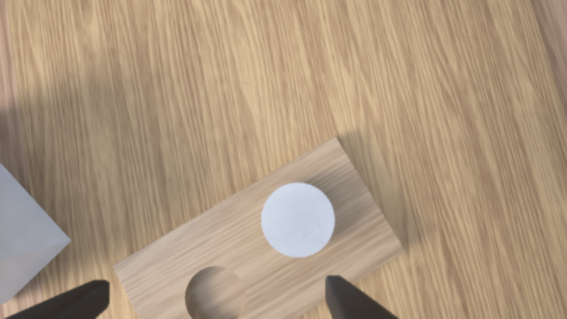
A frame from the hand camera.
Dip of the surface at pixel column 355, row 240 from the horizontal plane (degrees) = 0
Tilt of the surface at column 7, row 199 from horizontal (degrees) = 90
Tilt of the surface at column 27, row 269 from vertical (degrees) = 0
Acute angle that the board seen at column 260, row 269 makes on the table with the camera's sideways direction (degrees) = 30
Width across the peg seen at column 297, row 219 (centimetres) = 4
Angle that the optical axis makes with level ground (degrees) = 85
